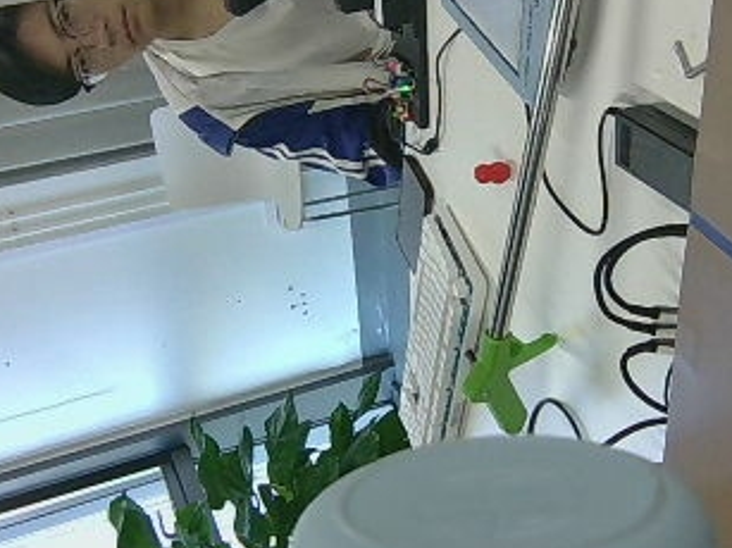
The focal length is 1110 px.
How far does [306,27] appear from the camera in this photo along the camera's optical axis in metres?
1.502

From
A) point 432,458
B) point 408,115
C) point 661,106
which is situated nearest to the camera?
point 432,458

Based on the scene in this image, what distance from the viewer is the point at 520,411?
1.092 m

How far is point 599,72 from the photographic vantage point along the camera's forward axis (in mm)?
875

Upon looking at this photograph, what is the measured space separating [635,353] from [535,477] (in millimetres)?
702

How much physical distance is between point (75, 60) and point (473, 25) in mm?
657

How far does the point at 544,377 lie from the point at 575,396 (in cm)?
6.5

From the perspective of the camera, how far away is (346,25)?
4.977ft

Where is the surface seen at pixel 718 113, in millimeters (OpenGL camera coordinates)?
(201, 92, -617)

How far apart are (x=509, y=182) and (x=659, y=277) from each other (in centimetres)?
27.1

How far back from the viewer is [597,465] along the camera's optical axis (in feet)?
0.476

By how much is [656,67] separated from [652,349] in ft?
0.681

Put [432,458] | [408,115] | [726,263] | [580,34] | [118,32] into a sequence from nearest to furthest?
[432,458]
[726,263]
[580,34]
[408,115]
[118,32]

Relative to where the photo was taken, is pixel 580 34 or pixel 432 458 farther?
pixel 580 34

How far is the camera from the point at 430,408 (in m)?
1.436

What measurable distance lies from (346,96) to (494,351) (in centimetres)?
67.4

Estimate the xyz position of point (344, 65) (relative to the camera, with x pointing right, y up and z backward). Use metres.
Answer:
(-0.030, 0.294, -1.557)

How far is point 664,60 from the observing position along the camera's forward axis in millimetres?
787

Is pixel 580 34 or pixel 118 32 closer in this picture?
pixel 580 34

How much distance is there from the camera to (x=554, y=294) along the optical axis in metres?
1.060

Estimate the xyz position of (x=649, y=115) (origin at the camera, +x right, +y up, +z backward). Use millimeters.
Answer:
(207, 116, -796)

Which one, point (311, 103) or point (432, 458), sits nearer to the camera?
point (432, 458)

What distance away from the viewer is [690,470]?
0.752 m
